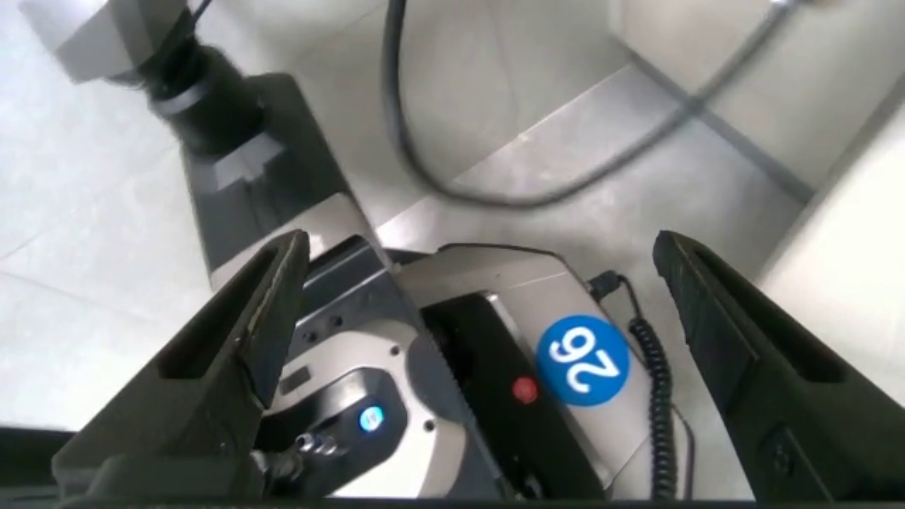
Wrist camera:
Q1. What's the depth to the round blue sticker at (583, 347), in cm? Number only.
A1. 68.7

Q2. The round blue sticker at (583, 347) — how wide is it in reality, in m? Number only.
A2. 0.132

